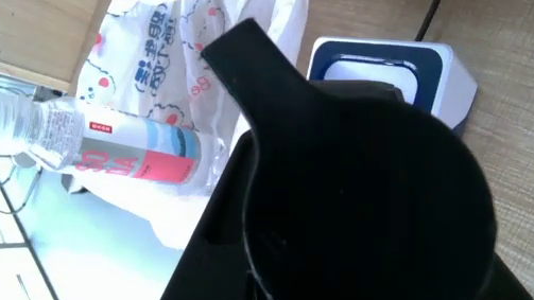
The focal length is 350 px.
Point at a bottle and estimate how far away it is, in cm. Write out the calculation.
Location: (82, 137)
Opposite edges: (93, 172), (106, 109)
Apparent size = sqrt((106 - 93)^2 + (172 - 109)^2) = 64 px
Actual size ≈ 5.0 cm
Depth = focal length * actual size / apparent size = 350 * 5.0 / 64 = 27.3 cm
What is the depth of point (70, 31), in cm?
63.8
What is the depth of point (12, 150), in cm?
23.1
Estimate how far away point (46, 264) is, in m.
2.262
